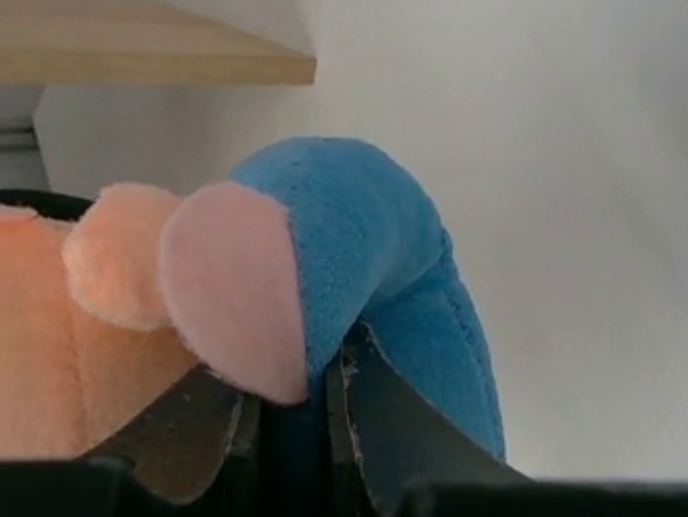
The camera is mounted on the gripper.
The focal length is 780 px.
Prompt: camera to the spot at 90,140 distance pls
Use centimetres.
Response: About 70.8cm.

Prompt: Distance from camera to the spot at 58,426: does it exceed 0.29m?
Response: No.

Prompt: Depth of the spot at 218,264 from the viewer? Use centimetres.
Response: It's 11.0cm away.

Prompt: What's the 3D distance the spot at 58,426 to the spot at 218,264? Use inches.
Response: It comes to 1.6in.

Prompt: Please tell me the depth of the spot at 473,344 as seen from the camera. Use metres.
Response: Looks like 0.156m.

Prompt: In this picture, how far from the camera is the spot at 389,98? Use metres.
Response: Roughly 0.378m.

